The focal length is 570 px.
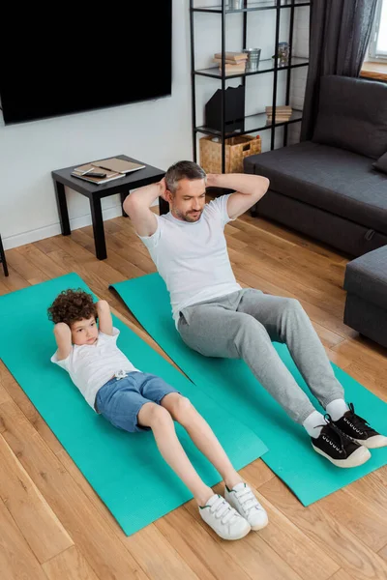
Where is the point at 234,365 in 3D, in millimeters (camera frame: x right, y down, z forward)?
(173, 319, 2393)

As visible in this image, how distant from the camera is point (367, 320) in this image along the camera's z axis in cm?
247

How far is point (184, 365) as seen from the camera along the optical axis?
7.89ft

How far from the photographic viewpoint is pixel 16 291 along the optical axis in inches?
119

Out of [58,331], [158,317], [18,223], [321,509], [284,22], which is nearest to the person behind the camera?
[321,509]

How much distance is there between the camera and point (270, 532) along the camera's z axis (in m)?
1.72

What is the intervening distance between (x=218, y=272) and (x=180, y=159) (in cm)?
191

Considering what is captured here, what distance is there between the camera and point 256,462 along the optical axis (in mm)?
1959

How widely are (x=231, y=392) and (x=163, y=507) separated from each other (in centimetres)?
59

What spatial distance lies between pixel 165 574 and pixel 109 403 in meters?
0.60

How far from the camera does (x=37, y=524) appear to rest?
5.80 ft

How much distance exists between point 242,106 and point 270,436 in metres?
2.67

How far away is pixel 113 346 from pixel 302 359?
75 cm

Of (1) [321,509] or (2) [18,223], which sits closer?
(1) [321,509]

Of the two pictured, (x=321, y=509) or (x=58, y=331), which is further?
(x=58, y=331)

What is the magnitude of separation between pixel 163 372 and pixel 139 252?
1226 millimetres

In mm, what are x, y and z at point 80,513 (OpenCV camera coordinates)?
(-355, 706, 1797)

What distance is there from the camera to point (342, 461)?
1856mm

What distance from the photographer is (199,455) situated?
195cm

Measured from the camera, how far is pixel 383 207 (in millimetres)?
2936

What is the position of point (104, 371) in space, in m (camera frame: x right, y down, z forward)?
(-0.33, 0.30, 2.12)

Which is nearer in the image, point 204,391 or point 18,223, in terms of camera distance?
point 204,391

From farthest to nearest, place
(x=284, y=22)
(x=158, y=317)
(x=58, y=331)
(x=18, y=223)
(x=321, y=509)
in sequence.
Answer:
(x=284, y=22) > (x=18, y=223) > (x=158, y=317) > (x=58, y=331) > (x=321, y=509)
